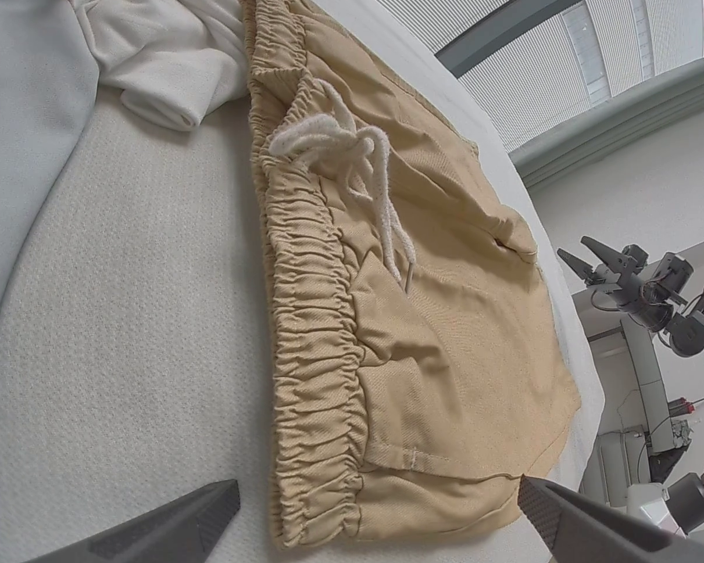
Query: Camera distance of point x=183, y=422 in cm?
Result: Maybe 7.4 cm.
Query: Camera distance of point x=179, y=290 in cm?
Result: Maybe 9.2 cm.
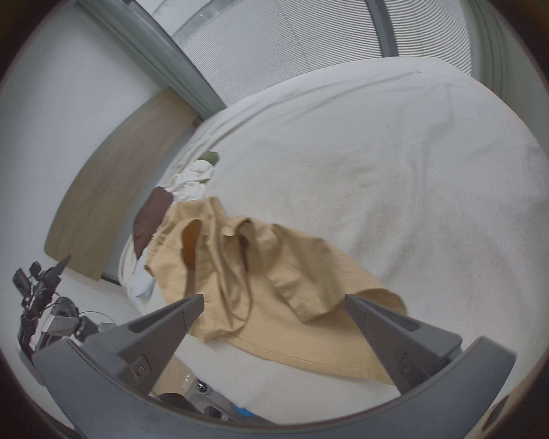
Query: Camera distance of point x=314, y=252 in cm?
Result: Maybe 16.5 cm.
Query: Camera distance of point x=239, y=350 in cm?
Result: Maybe 17.9 cm.
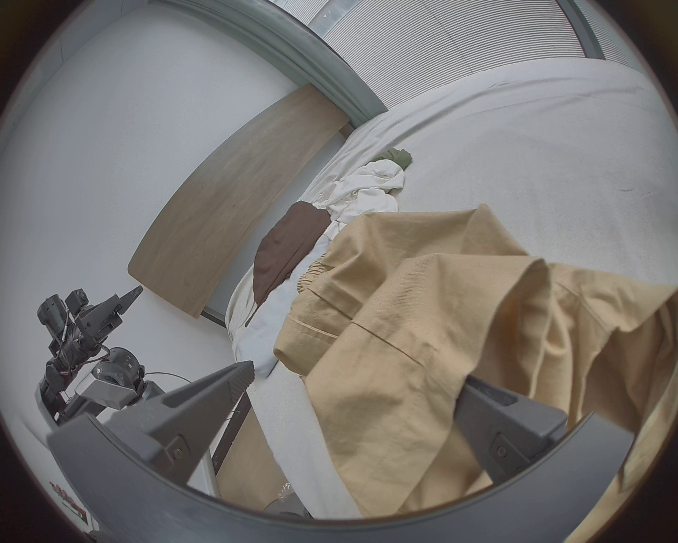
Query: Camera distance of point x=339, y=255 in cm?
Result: Maybe 18.2 cm.
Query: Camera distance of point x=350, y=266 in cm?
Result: Maybe 15.4 cm.
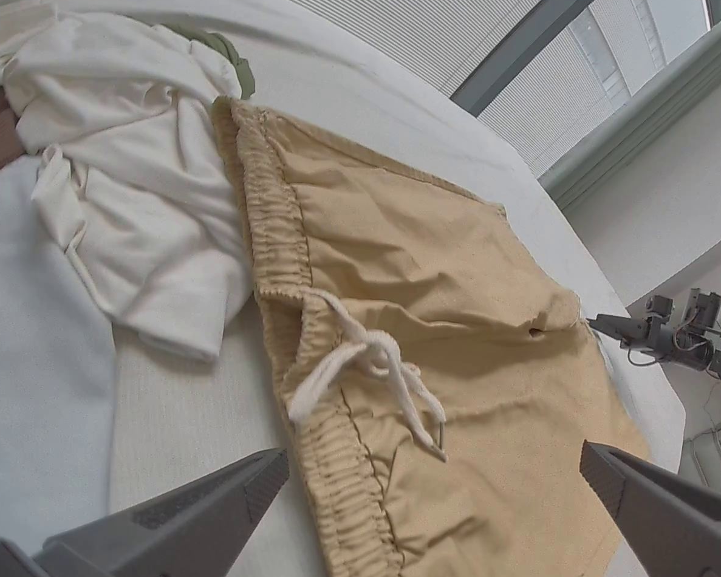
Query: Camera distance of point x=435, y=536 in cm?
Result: Maybe 11.6 cm.
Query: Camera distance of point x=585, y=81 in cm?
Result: Maybe 114.2 cm.
